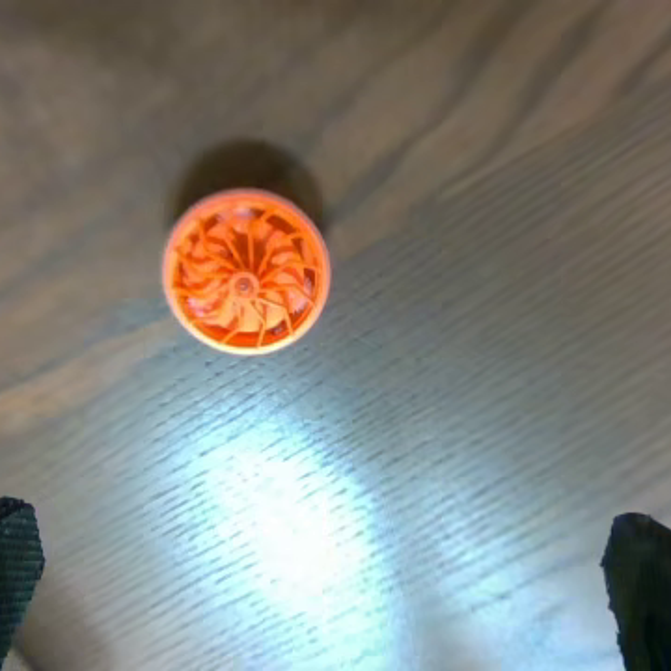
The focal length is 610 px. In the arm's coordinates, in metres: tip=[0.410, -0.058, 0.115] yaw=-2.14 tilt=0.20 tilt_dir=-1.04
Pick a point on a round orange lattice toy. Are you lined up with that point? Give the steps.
Round orange lattice toy: at (245, 273)
Where the gripper would land: (287, 342)
Error right in the image ≈ -0.012 m
Error up in the image ≈ 0.029 m
Image right, in the arm's axes = (cos(yaw), sin(yaw)) = (cos(-2.14), sin(-2.14)) = (-0.539, -0.842)
Image up, in the arm's axes = (-sin(yaw), cos(yaw)) = (0.842, -0.539)
Move = error right * image right + error up * image up = -0.012 * (-0.539, -0.842) + 0.029 * (0.842, -0.539) = (0.031, -0.006) m
Target = tip + move = (0.410, -0.058) + (0.031, -0.006) = (0.441, -0.064) m
Length of the move = sqrt(0.031^2 + (-0.006)^2) = 0.032 m
Lined up (within 0.02 m)? 0.032 >= 0.02, so no
